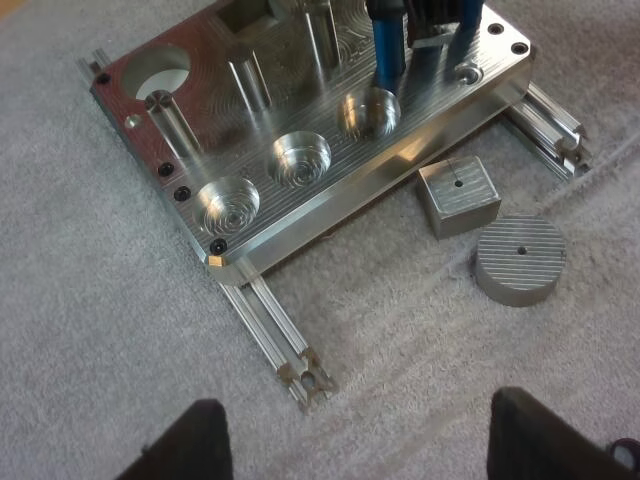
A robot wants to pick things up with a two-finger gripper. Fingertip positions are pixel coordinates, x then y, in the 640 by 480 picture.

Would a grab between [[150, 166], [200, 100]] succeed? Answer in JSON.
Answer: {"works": true}

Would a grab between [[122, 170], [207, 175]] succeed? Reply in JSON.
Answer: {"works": false, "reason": "misses"}

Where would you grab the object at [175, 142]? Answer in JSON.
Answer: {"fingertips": [[148, 148], [204, 117]]}

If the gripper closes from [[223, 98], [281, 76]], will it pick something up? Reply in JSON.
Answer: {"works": true}

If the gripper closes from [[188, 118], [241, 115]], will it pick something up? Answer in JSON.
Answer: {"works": false, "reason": "finger_hits_object"}

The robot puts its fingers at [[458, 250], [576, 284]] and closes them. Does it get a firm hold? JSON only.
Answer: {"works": true}

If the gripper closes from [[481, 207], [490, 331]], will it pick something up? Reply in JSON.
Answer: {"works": false, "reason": "blocked"}

